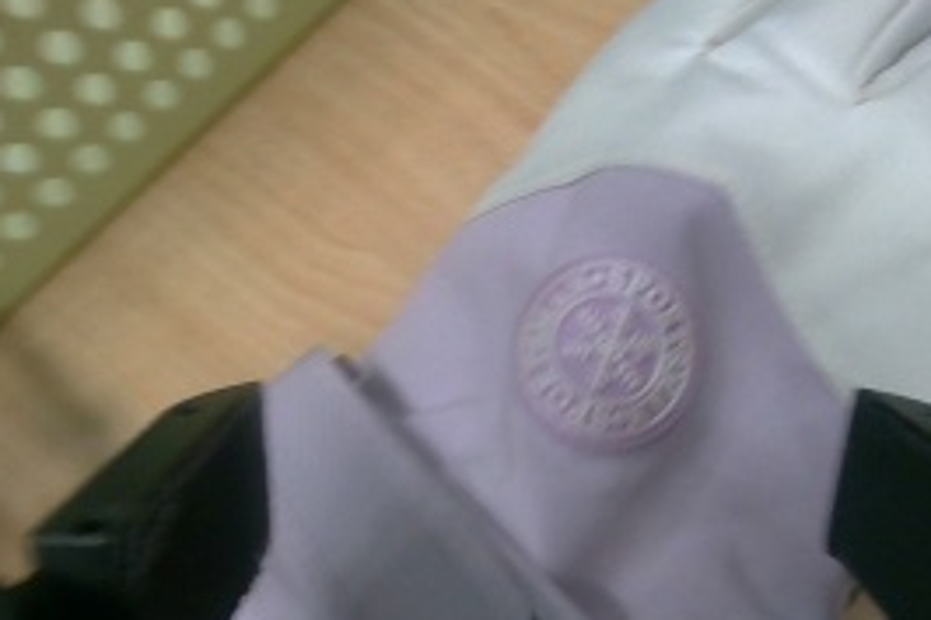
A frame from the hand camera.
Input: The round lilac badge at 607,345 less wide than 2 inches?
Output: yep
